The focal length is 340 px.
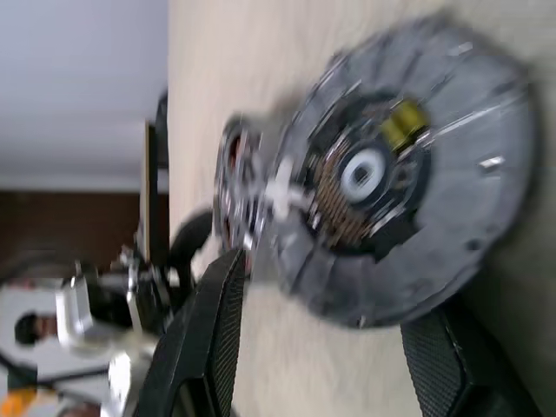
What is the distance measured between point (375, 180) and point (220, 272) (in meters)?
0.04

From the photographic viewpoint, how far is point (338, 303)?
0.288 ft

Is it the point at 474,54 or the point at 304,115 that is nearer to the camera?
the point at 474,54

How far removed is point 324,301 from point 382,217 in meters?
0.03

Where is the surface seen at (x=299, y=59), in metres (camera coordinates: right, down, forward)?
(0.011, -0.068, 0.157)

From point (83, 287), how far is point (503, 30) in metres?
0.24

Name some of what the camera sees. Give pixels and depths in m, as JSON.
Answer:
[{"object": "lid", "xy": [409, 174], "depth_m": 0.083}]

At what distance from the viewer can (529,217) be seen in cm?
6.9

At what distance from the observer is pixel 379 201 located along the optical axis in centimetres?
8.2

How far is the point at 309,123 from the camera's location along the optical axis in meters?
0.11

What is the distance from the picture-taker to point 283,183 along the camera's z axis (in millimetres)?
114

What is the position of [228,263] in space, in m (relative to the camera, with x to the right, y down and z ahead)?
(-0.012, 0.015, 0.092)

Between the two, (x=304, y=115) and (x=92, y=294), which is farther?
(x=92, y=294)

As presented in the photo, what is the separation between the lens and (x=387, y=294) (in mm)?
74

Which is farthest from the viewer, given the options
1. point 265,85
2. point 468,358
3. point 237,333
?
point 265,85

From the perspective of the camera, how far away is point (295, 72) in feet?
0.53

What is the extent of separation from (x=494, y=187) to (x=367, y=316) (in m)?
0.04

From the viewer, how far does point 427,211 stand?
0.262 ft
